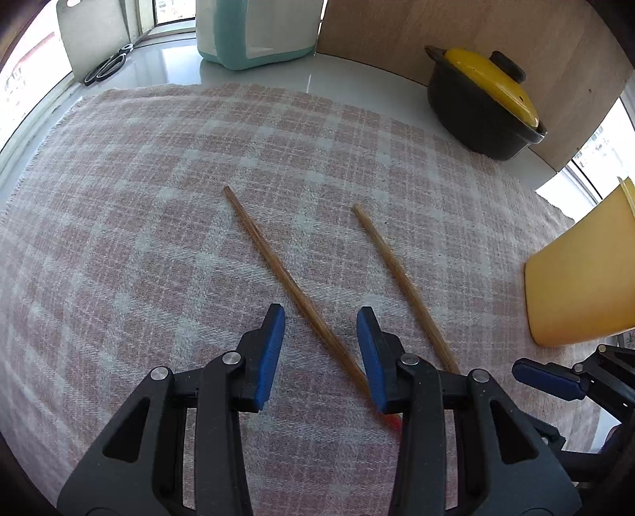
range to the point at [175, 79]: 205 mm
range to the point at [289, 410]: 106 mm
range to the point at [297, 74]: 231 mm
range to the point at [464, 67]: 166 mm
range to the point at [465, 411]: 57 mm
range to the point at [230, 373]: 69 mm
